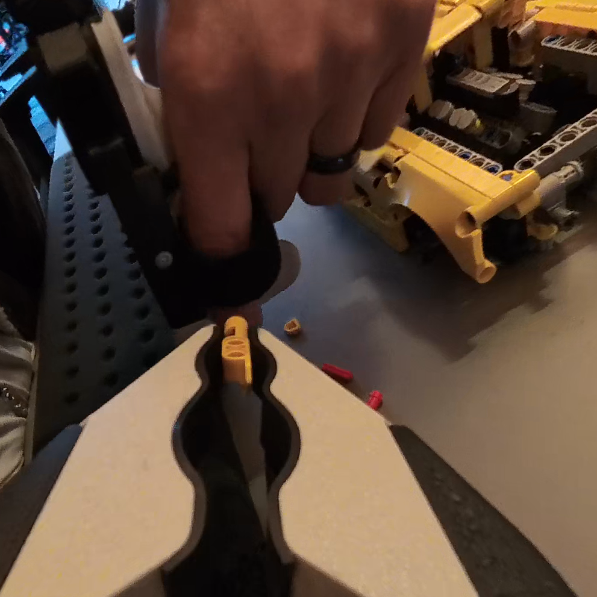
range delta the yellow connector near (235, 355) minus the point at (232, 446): -0.079 m.
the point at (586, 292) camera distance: 0.199 m.
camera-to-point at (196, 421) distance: 0.095 m.
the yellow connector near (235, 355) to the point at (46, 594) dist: 0.075 m.
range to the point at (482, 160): 0.206 m.
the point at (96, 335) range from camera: 0.271 m.
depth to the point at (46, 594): 0.055 m.
